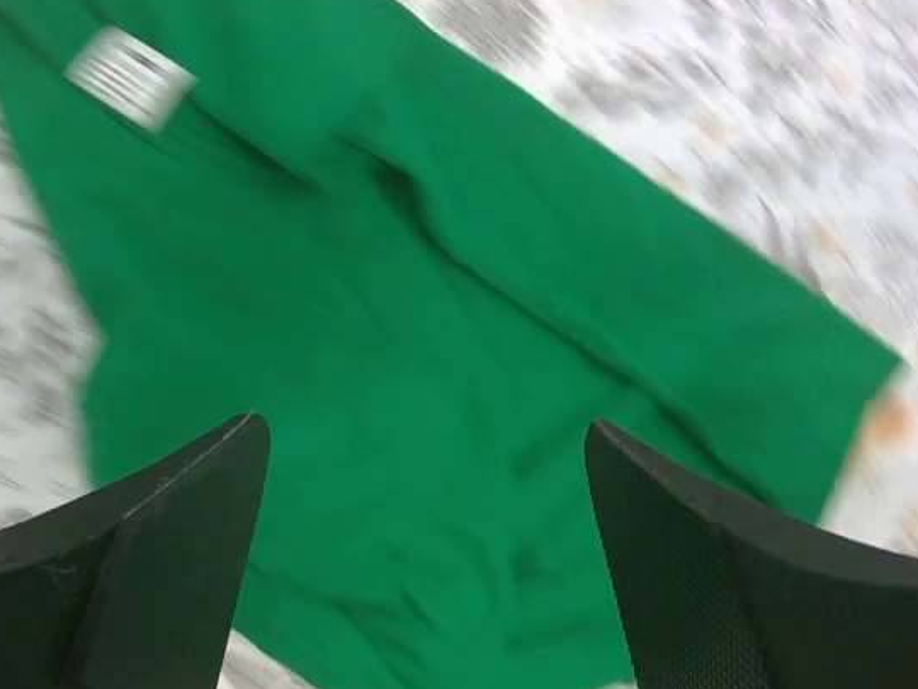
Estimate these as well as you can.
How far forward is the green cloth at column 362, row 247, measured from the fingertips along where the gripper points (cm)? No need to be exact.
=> About 16 cm
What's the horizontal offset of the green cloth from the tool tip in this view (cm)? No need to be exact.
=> Left 3 cm
